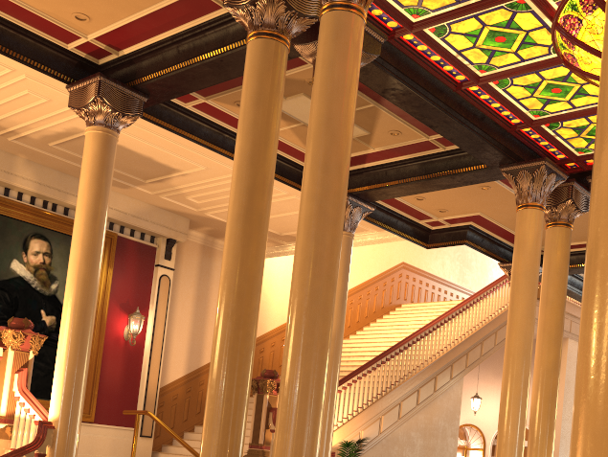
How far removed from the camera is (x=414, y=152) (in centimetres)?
1175

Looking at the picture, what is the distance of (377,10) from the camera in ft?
27.7

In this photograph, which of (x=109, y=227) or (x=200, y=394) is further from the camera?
(x=200, y=394)

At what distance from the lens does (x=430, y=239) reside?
49.6 feet

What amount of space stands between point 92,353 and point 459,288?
12652mm

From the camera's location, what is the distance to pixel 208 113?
1128 centimetres

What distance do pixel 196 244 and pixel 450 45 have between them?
9490mm

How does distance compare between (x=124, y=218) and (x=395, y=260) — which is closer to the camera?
(x=124, y=218)

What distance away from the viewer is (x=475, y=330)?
17802mm

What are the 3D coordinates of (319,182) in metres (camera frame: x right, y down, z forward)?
(0.11, -0.33, 6.46)

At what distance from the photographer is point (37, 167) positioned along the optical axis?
564 inches

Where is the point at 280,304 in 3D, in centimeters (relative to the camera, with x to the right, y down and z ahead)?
(-54, 170, 1893)

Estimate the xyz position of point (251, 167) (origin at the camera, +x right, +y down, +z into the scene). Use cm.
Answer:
(-44, -48, 708)

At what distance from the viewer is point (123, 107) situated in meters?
9.94

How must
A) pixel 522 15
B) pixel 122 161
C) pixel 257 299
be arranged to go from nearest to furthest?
pixel 257 299
pixel 522 15
pixel 122 161

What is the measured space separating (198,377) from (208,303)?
5.12ft

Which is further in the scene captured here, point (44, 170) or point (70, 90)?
point (44, 170)

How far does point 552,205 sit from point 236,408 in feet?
20.7

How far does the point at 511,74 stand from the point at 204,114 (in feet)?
13.3

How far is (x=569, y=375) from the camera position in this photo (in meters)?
21.1

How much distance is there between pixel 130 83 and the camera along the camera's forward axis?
10.1 metres

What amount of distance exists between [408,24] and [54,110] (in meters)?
5.66

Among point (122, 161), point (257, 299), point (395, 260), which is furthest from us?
point (395, 260)
